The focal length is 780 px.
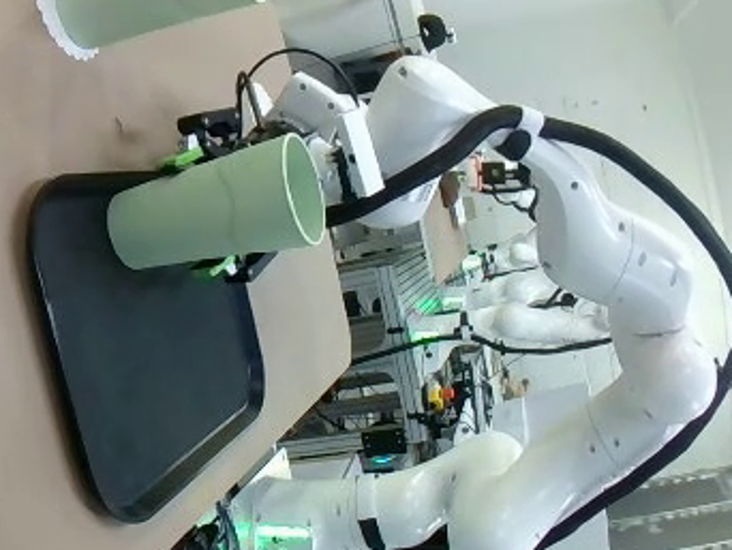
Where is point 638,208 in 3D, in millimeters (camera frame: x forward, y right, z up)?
(5178, 1905, 479)

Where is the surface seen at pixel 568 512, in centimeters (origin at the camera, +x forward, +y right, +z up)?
(93.7, 26.5, -29.5)

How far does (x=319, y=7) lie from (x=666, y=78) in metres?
2.550

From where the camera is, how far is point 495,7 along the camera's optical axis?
14.970 feet

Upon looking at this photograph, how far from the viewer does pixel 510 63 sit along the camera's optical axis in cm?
527.2

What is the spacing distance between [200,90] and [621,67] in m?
4.842

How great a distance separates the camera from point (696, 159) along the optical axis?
503.1cm

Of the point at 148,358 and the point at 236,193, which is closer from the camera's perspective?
the point at 236,193

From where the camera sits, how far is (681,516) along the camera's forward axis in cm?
515.0

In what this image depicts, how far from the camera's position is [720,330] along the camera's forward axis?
16.646 ft

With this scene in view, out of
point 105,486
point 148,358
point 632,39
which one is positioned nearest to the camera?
point 105,486

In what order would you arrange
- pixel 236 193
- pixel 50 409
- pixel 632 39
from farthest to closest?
1. pixel 632 39
2. pixel 236 193
3. pixel 50 409

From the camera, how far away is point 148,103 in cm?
70.0

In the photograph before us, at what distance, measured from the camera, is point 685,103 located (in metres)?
4.982

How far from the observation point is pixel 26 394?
0.459 metres

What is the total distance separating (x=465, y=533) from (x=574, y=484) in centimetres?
16.3

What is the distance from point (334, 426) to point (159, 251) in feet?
8.772

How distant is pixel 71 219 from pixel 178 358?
0.572 ft

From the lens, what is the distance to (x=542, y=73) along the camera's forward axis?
5234 mm

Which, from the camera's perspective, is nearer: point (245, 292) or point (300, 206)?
point (300, 206)

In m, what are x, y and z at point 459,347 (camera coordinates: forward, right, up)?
(2.795, 0.341, -0.259)

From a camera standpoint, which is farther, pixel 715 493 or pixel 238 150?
pixel 715 493

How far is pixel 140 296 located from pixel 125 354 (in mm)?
57
